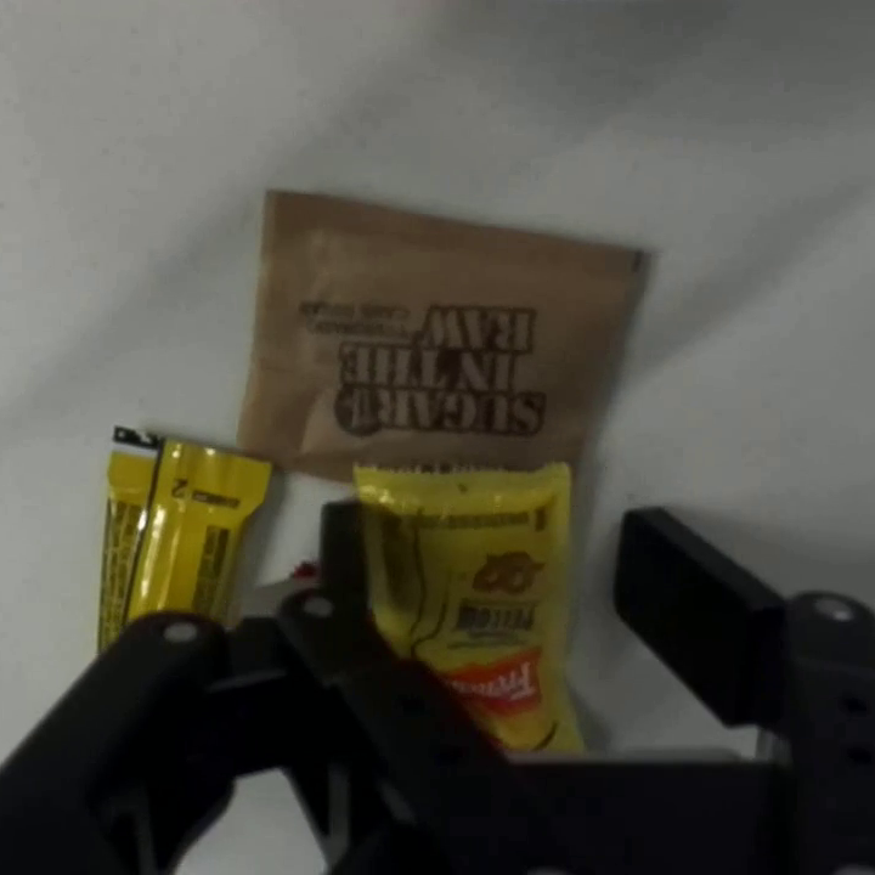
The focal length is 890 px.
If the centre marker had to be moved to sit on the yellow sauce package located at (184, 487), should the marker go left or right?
Left.
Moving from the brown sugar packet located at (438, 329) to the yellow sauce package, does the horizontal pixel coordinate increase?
No.
